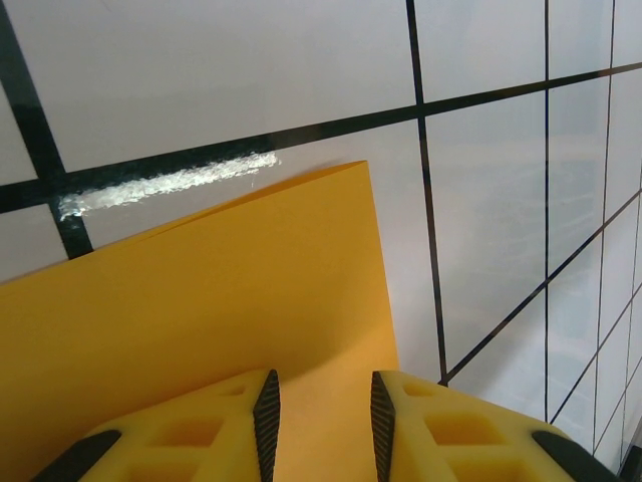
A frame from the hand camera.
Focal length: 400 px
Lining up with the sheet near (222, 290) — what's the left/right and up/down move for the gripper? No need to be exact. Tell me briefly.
Jog 2 cm left and 3 cm up.

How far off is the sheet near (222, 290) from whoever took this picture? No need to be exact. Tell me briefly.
Looks like 8 cm.

